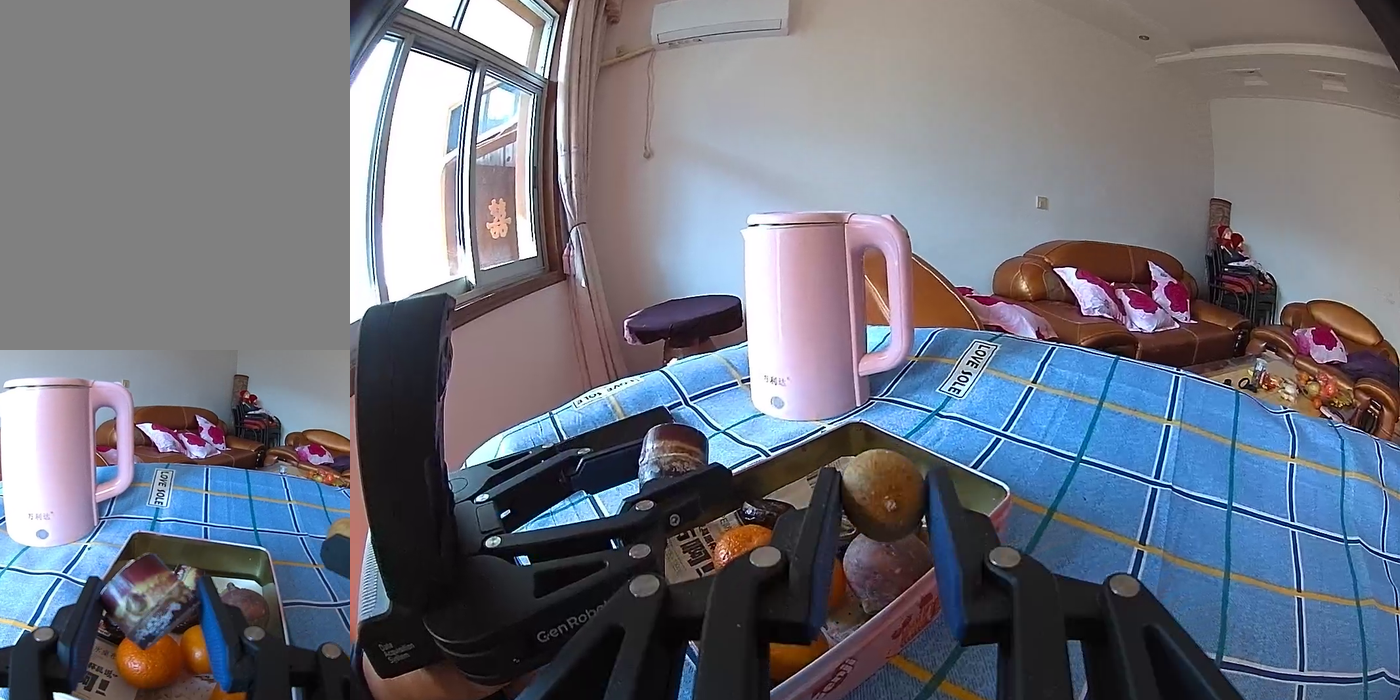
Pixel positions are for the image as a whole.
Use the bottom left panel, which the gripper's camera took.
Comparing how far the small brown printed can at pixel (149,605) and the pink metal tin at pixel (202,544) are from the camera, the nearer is the small brown printed can.
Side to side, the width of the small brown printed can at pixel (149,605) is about 1.2 inches.
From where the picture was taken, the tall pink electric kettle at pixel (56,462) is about 12.1 inches away.
